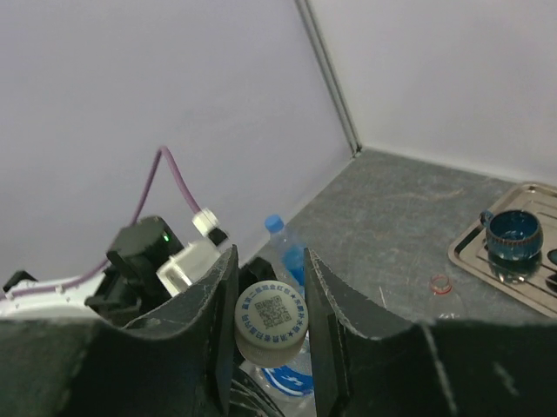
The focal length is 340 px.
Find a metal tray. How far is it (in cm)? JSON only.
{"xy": [528, 281], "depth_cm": 57.8}
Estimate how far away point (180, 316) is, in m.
0.079
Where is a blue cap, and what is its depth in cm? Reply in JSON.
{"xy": [273, 221], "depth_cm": 63.8}
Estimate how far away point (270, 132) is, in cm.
93.4
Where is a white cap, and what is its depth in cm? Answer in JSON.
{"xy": [271, 319], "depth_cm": 11.5}
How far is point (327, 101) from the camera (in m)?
1.012
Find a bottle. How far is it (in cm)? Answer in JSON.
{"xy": [287, 243], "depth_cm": 66.4}
